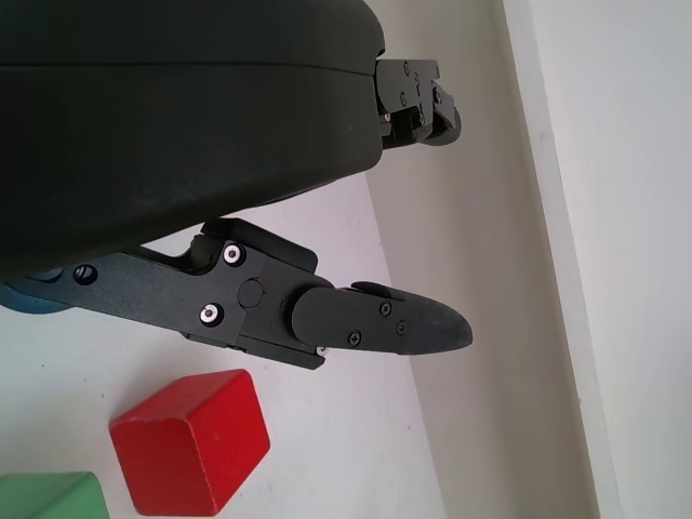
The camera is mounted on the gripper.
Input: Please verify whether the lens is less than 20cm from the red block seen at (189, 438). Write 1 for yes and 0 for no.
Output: 1
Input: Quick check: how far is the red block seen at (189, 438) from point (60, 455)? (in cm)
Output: Approximately 5.3cm
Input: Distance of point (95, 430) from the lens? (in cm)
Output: Approximately 18.0cm
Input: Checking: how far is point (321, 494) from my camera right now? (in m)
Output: Approximately 0.314m
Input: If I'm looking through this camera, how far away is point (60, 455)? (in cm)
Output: Approximately 16.7cm
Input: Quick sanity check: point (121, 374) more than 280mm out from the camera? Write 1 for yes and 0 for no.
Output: 0
